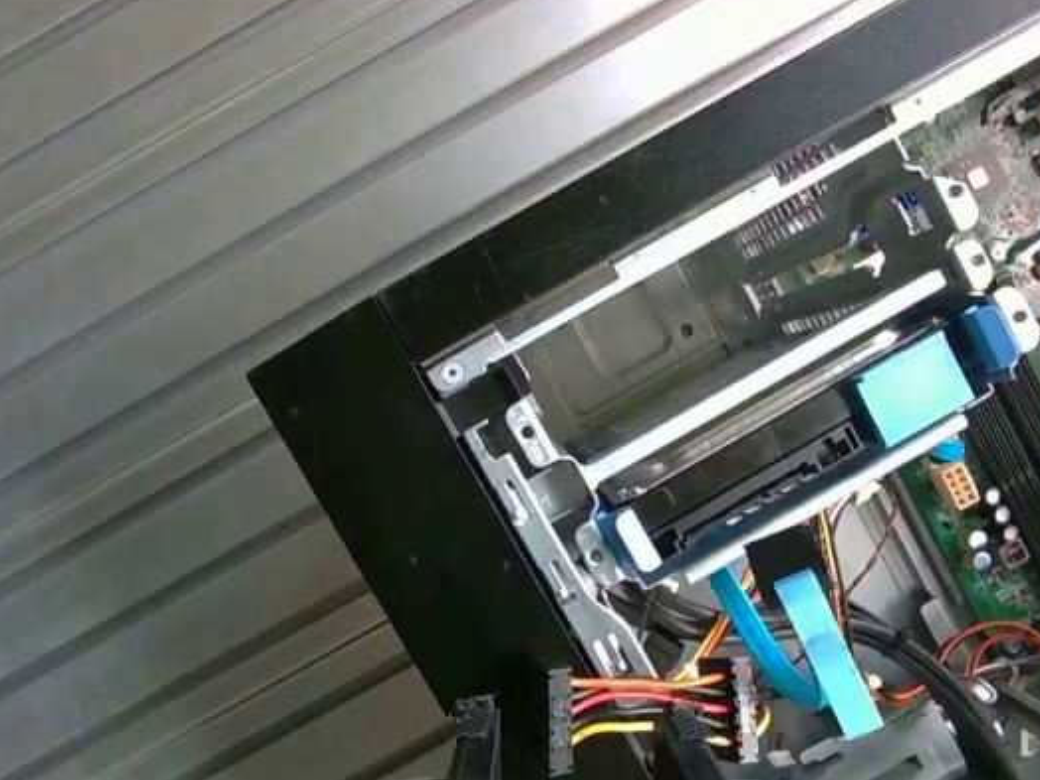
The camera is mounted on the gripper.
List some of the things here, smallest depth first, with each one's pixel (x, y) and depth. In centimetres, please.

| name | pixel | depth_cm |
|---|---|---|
| blue ribbon cable | [802, 596] | 15.1 |
| metal drive bracket | [616, 650] | 19.5 |
| metal drive bracket | [522, 419] | 20.0 |
| blue ribbon cable | [780, 673] | 22.5 |

